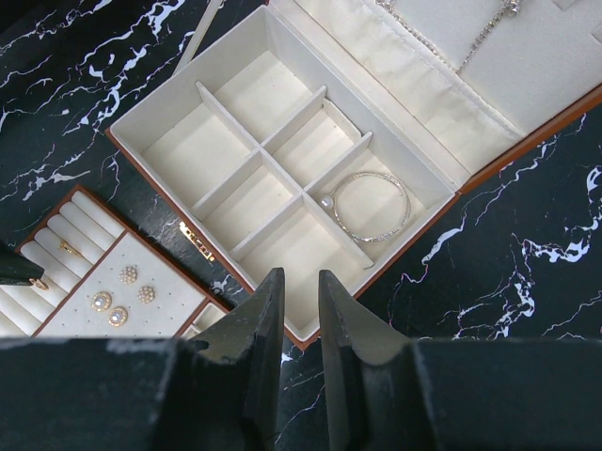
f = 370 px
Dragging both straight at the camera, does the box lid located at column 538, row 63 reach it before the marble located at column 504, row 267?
Yes.
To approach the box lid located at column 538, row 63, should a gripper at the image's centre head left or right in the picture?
Right.
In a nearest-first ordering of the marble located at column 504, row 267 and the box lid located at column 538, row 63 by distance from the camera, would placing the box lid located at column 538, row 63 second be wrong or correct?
Wrong.
